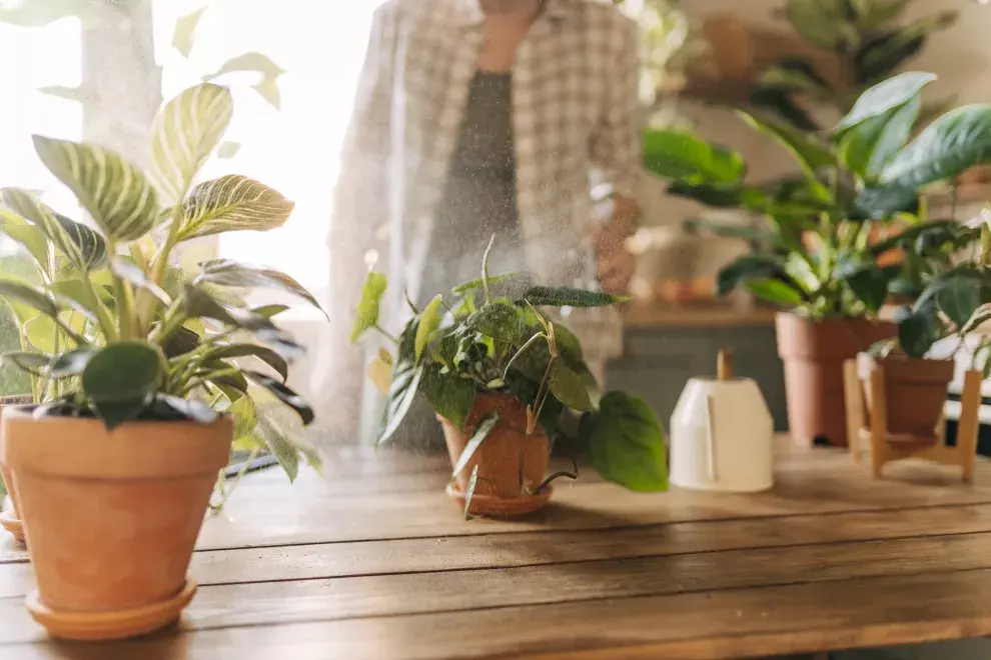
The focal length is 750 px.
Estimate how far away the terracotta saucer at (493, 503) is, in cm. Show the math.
Opposite edges: (446, 493), (552, 495)
Actual span ≈ 12.9 cm
Span in pixels = √((552 - 446)² + (495 - 493)²) = 106 px
Depth = focal length × actual span / span in pixels = 750 × 12.9 / 106 = 91.3 cm
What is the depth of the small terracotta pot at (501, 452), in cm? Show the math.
Opposite edges: (494, 393), (494, 516)
Actual span ≈ 14.9 cm
Span in pixels = 516 - 393 = 123 px
Depth = focal length × actual span / span in pixels = 750 × 14.9 / 123 = 90.9 cm
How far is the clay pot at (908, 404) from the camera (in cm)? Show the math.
Opposite edges: (920, 358), (921, 441)
Actual span ≈ 12.6 cm
Span in pixels = √((921 - 920)² + (441 - 358)²) = 83 px
Depth = focal length × actual span / span in pixels = 750 × 12.6 / 83 = 113.9 cm
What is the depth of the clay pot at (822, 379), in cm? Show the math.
Opposite edges: (835, 317), (835, 445)
Actual span ≈ 23.6 cm
Span in pixels = 445 - 317 = 128 px
Depth = focal length × actual span / span in pixels = 750 × 23.6 / 128 = 138.3 cm
